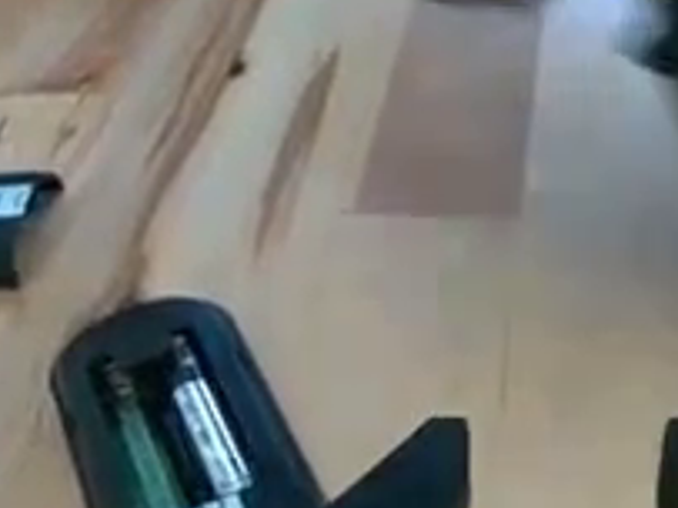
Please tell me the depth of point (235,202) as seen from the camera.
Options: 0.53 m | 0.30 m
0.30 m

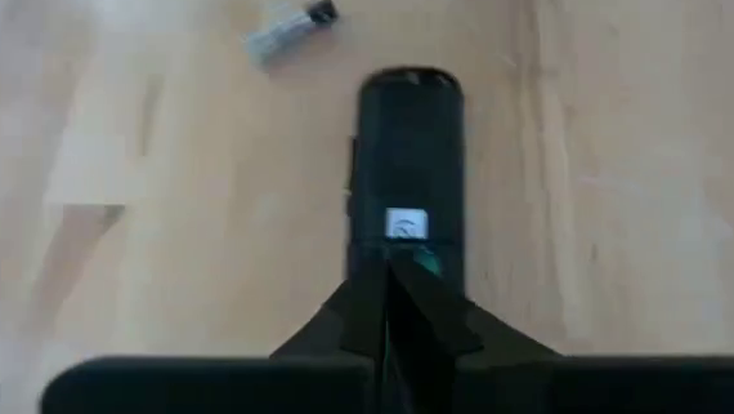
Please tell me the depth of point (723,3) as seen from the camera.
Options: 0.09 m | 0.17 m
0.17 m

